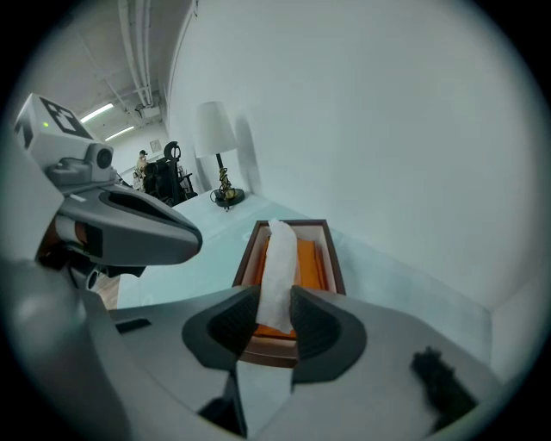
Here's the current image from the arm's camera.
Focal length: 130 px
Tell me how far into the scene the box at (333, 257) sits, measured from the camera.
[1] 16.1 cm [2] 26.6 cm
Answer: 1
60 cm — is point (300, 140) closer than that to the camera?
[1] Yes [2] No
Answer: 1
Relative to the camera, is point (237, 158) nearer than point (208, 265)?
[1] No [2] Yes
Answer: 1
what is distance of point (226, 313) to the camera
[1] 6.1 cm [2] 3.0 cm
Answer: 1
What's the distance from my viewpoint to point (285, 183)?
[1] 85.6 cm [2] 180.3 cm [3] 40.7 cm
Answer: 3
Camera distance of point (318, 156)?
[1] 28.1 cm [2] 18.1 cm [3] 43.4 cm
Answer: 1
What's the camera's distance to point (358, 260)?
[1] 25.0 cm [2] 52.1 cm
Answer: 1
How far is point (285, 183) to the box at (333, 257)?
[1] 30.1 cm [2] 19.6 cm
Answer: 1
